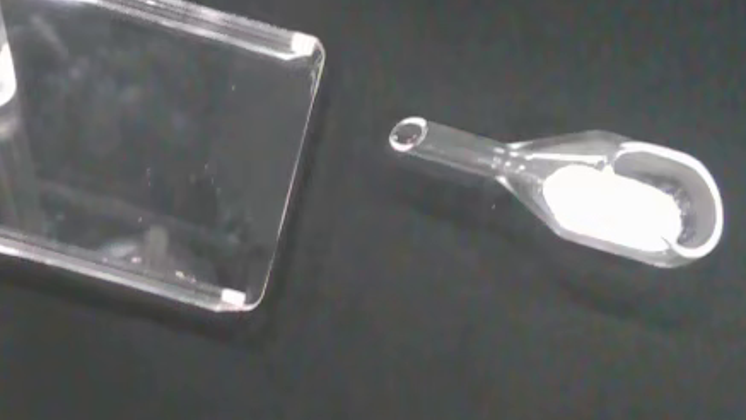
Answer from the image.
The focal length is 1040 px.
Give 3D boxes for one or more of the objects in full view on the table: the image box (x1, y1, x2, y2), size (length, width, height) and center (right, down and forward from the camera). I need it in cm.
clear glass funnel: [389, 118, 724, 268]; [10.4, 3.3, 2.6]; [5.8, -0.9, 34.0] cm

